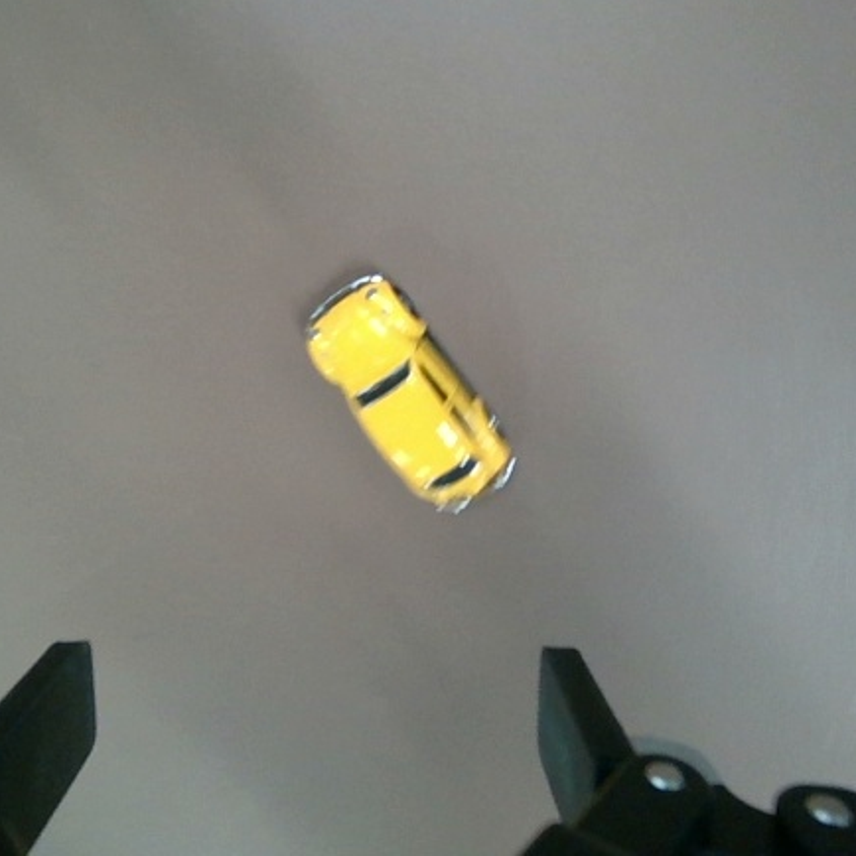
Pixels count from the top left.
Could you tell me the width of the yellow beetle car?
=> About 4.8 centimetres.
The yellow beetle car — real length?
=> About 10.6 centimetres.
